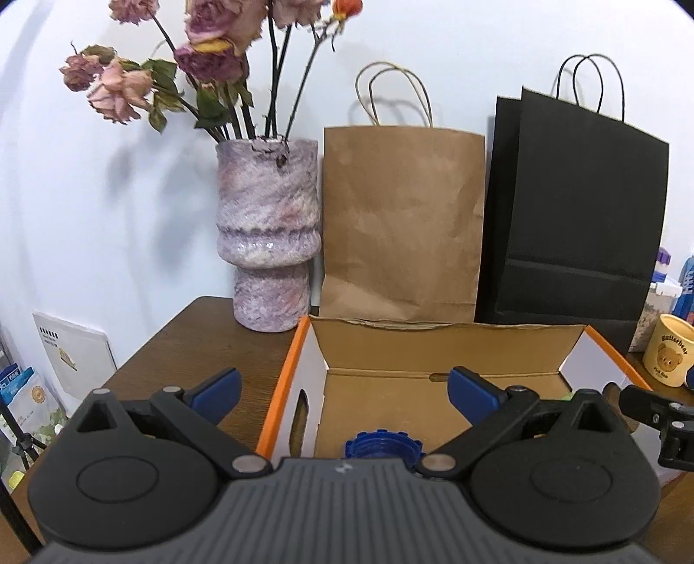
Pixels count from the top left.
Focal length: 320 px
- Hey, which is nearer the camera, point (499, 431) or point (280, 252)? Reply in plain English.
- Of point (499, 431) and point (280, 252), nearest the camera position is point (499, 431).
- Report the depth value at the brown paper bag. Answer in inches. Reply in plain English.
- From where the picture was taken, the brown paper bag is about 15.1 inches away.
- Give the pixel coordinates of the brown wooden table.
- (182, 343)
